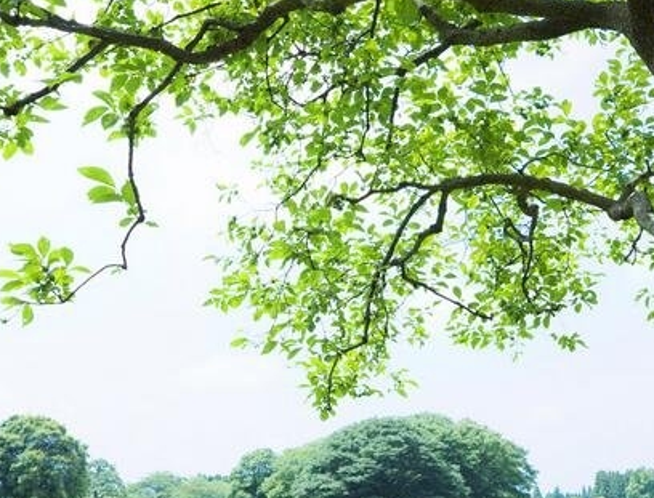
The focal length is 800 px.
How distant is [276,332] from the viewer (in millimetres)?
9035

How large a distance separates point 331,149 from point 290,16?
6.79ft

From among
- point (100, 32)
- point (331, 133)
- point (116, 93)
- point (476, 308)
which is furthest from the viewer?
point (476, 308)

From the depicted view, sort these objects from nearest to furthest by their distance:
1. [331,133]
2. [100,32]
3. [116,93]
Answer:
[100,32] < [116,93] < [331,133]

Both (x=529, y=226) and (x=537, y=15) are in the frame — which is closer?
(x=537, y=15)

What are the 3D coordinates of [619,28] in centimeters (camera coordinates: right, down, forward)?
(184, -139, 482)

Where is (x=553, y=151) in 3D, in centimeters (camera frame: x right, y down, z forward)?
(282, -121, 962)

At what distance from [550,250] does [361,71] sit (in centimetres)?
436

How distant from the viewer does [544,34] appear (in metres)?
5.57

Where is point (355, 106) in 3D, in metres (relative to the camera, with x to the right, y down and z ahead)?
(0.23, -1.14, 6.30)

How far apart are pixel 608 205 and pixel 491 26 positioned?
6.67ft

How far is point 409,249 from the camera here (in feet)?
33.1

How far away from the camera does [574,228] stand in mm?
10796

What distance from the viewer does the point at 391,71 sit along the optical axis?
6.86 metres

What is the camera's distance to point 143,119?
24.2 feet

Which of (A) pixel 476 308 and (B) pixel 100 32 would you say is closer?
(B) pixel 100 32

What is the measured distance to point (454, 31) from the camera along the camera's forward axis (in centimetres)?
574

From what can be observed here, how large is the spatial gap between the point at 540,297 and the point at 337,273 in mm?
3044

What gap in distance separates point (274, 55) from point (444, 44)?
8.42 feet

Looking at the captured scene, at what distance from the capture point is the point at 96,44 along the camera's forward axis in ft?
16.8

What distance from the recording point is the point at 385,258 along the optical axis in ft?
30.2

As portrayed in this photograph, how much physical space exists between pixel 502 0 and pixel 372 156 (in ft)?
15.4
